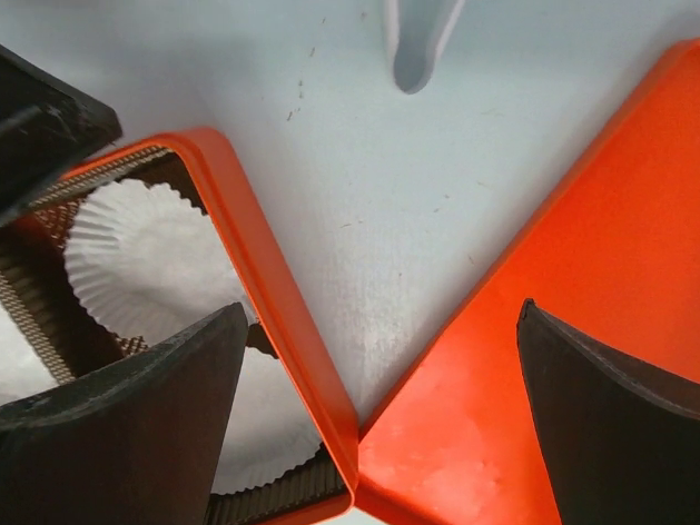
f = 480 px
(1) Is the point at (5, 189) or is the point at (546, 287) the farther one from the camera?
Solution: the point at (546, 287)
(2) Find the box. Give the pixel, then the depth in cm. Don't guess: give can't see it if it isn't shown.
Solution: (277, 297), 22.3 centimetres
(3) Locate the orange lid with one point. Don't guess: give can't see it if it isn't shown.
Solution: (667, 253)
